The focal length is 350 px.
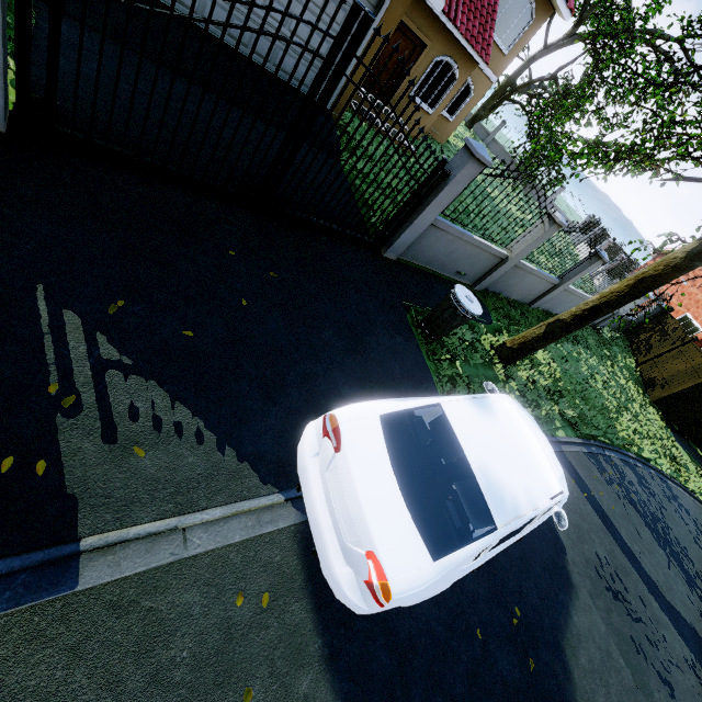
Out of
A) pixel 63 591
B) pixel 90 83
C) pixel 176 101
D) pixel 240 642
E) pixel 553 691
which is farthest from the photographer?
pixel 176 101

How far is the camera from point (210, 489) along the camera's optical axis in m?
3.02

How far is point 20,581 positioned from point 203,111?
659 centimetres

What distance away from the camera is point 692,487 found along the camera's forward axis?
12.0 meters

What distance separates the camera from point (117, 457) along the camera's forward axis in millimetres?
2725

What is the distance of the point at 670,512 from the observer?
9617mm

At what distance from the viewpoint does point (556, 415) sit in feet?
27.6

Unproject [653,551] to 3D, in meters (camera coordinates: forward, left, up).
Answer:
(7.62, -6.56, -4.35)

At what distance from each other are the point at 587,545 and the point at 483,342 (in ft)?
13.7

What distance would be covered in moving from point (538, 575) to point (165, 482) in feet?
16.7

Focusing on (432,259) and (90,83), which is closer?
(90,83)

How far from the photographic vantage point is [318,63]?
307 inches

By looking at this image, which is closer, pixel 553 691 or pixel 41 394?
pixel 41 394

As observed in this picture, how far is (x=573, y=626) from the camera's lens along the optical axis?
15.8 ft

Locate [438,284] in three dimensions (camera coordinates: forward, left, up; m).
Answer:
(8.19, -2.03, 1.55)

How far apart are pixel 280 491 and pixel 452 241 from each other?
6.49 m

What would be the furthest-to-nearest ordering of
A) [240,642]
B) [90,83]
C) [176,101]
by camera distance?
1. [176,101]
2. [90,83]
3. [240,642]

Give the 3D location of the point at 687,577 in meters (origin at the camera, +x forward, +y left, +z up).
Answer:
(7.94, -7.60, -5.12)

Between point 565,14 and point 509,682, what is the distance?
20.3 meters

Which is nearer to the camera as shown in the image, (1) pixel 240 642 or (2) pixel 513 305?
(1) pixel 240 642

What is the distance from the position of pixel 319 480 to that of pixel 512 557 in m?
3.57

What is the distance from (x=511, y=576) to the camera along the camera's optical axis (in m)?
4.63

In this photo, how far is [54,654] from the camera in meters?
2.05
